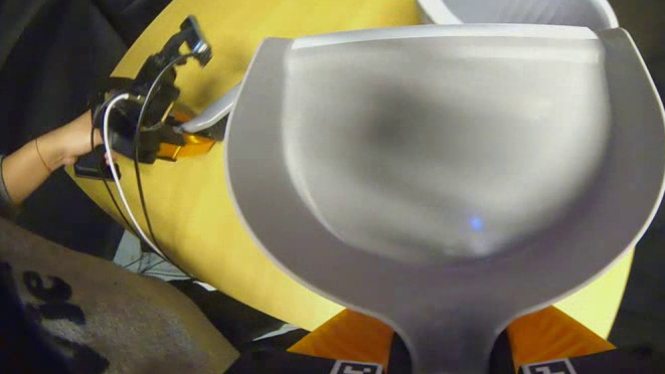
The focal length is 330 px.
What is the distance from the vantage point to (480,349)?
0.291 feet

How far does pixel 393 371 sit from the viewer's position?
81 mm

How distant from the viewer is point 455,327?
3.97 inches

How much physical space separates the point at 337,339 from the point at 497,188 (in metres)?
0.11

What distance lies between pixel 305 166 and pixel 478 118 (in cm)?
9.6

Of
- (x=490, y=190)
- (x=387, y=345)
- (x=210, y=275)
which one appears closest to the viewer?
(x=387, y=345)

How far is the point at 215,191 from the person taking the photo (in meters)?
0.49

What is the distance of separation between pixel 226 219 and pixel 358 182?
369mm

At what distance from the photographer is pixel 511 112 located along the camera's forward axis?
14.0 cm

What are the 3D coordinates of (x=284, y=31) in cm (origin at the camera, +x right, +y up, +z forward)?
(-11.0, 31.0, 52.8)

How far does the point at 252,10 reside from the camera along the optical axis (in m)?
0.55

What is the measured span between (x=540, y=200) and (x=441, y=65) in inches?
3.72

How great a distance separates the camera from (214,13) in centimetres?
56.8

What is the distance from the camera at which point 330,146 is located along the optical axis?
0.566ft

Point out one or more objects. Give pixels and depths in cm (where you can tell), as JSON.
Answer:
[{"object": "grey dustpan", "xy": [443, 145], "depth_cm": 15.4}, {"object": "broom", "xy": [211, 115]}]

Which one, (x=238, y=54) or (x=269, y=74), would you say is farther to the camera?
(x=238, y=54)

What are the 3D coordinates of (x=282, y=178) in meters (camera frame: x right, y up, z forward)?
(-0.026, 0.004, 0.167)

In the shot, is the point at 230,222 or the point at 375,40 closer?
the point at 375,40
